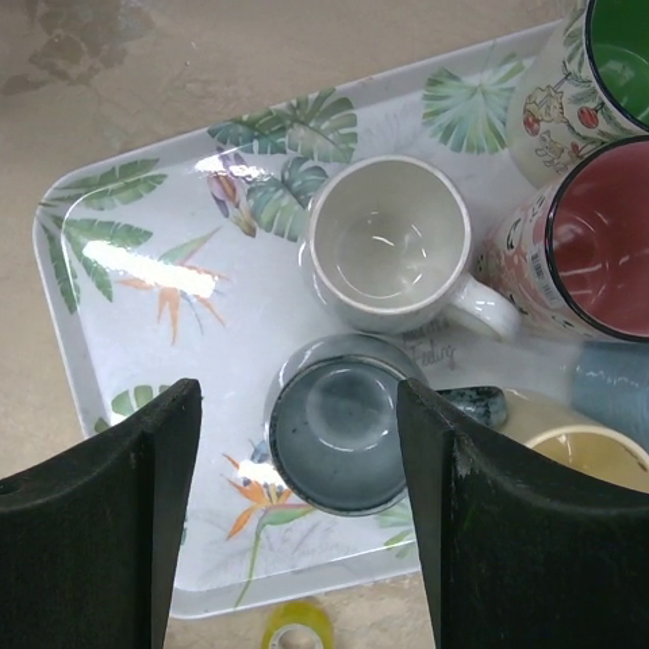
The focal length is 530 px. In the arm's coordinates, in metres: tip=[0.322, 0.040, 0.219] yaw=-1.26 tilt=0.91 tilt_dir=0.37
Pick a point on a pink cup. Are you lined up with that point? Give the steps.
Pink cup: pixel (613, 253)
Where the gripper would land, going straight down: (319, 366)
Offset right in the picture ≈ 0.165 m
Offset up in the picture ≈ 0.060 m
Picture right, in the arm's axes = (cos(yaw), sin(yaw)) = (cos(-1.26), sin(-1.26)) = (0.306, -0.952)
Picture up, in the arm's axes = (-sin(yaw), cos(yaw)) = (0.952, 0.306)
Move = offset right × picture right + offset up × picture up = 0.165 × (0.306, -0.952) + 0.060 × (0.952, 0.306) = (0.108, -0.139) m
Target = tip + move = (0.322, 0.040) + (0.108, -0.139) = (0.430, -0.099) m
Distance to move = √(0.108² + (-0.139)²) = 0.176 m
Lined up (within 0.02 m)? 0.176 ≥ 0.02, so no
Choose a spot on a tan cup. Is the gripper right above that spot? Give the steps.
Tan cup: pixel (541, 425)
Where the gripper would land, going straight down: (319, 366)
Offset right in the picture ≈ 0.107 m
Offset up in the picture ≈ -0.029 m
Picture right, in the arm's axes = (cos(yaw), sin(yaw)) = (cos(-1.26), sin(-1.26)) = (0.306, -0.952)
Picture up, in the arm's axes = (-sin(yaw), cos(yaw)) = (0.952, 0.306)
Move = offset right × picture right + offset up × picture up = 0.107 × (0.306, -0.952) + (-0.029) × (0.952, 0.306) = (0.005, -0.111) m
Target = tip + move = (0.322, 0.040) + (0.005, -0.111) = (0.327, -0.071) m
Distance to move = √(0.005² + (-0.111)²) = 0.111 m
Lined up (within 0.02 m)? 0.111 ≥ 0.02, so no
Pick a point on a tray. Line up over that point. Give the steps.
Tray: pixel (165, 242)
Where the gripper would land, going straight down: (319, 366)
Offset right in the picture ≈ -0.107 m
Offset up in the picture ≈ 0.079 m
Picture right, in the arm's axes = (cos(yaw), sin(yaw)) = (cos(-1.26), sin(-1.26)) = (0.306, -0.952)
Picture up, in the arm's axes = (-sin(yaw), cos(yaw)) = (0.952, 0.306)
Move = offset right × picture right + offset up × picture up = -0.107 × (0.306, -0.952) + 0.079 × (0.952, 0.306) = (0.042, 0.126) m
Target = tip + move = (0.322, 0.040) + (0.042, 0.126) = (0.364, 0.166) m
Distance to move = √(0.042² + 0.126²) = 0.133 m
Lined up before moving (within 0.02 m)? 0.133 ≥ 0.02, so no
